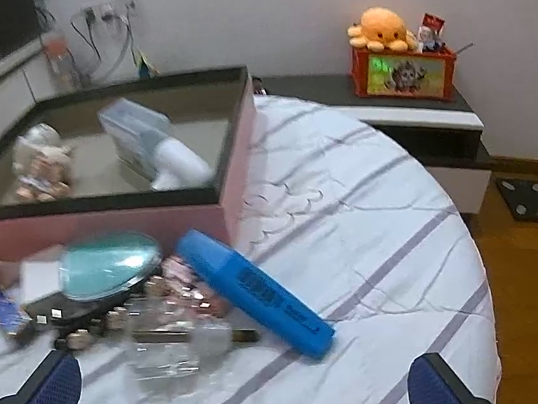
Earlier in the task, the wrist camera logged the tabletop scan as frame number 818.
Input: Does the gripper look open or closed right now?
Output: The gripper looks open, with its two dark fingertips set wide apart at the bottom of the view.
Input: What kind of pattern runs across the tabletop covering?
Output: It has grey diagonal stripes on a white background, along with thin wrinkles or vein-like lines.
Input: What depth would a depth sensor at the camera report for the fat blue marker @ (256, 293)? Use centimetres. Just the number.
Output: 21.5
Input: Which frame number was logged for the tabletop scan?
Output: The tabletop scan was logged as frame number 818.
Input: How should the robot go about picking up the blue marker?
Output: It should grip the marker gently across the middle of its barrel and lift it straight up so the clutter beside it isn't disturbed.
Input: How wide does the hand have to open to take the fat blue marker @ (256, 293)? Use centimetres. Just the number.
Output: 2.5
